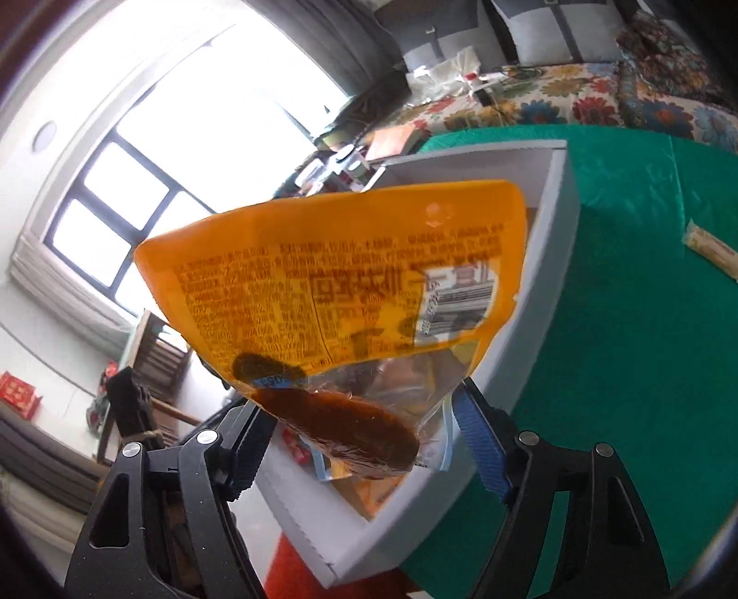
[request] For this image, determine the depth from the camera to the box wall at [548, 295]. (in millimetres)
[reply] 217 mm
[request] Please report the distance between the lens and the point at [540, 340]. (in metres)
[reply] 0.221 m
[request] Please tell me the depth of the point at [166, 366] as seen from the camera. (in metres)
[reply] 2.231 m
